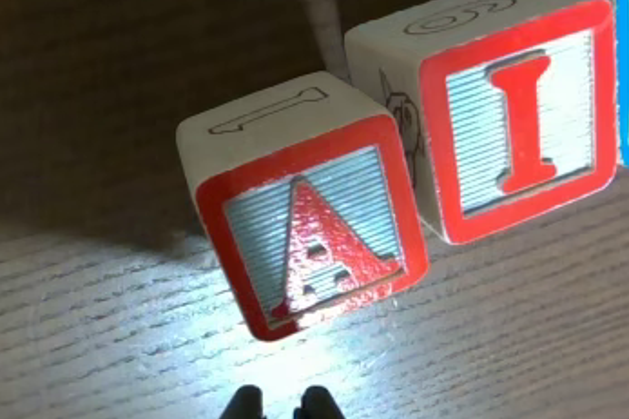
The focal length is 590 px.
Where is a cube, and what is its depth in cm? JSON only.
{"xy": [290, 155], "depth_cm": 7.8}
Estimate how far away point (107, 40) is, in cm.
9.5
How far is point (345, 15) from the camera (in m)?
0.10
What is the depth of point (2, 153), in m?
0.10
